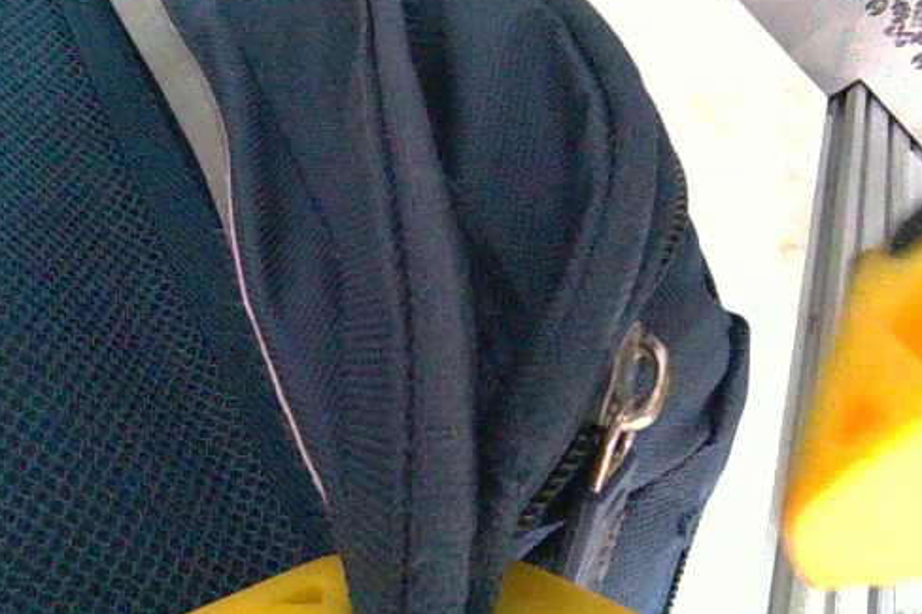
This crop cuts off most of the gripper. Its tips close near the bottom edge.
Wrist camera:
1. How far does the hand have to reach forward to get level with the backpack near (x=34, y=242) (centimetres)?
5.5 centimeters
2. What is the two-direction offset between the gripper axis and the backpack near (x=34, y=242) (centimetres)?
left: 6.6 centimeters, up: 2.7 centimeters
